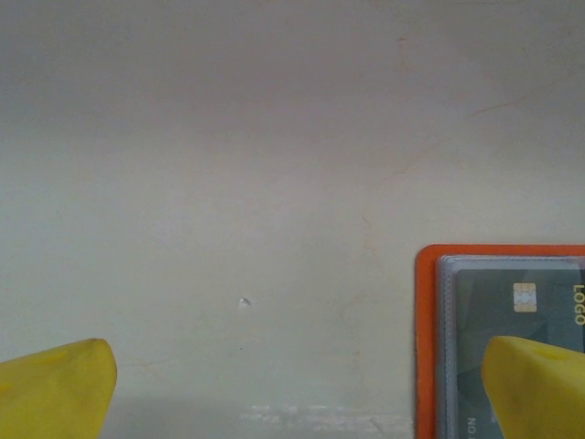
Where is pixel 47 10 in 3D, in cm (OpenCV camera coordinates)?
(-10.8, -9.2, 16.1)

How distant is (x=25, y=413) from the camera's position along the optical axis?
66 millimetres

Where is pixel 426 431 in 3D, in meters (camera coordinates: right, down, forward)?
(0.054, 0.086, 0.148)

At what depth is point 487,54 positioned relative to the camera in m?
0.16

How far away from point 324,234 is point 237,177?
4.4 centimetres

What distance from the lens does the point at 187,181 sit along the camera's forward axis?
0.16m

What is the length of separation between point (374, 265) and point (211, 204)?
0.239 ft

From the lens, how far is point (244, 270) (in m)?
0.15

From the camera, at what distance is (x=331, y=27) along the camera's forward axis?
15.9 cm

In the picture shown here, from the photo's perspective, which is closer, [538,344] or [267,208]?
[538,344]

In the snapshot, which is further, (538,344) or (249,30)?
(249,30)

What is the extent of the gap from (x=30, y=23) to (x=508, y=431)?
8.90 inches

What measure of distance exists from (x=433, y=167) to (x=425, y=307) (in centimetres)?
5.8

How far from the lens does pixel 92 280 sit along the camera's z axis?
6.06 inches

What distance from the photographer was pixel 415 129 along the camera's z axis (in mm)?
156

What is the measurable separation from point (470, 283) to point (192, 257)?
114mm

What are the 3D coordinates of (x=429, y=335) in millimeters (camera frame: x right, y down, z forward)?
(56, 47, 151)

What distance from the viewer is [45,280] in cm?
15.4

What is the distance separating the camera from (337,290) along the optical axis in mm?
153
